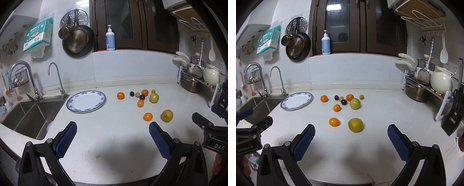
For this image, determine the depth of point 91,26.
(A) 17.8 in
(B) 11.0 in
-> A
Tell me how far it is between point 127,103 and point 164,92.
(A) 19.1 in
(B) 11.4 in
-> B
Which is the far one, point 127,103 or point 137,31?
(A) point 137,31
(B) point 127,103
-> A
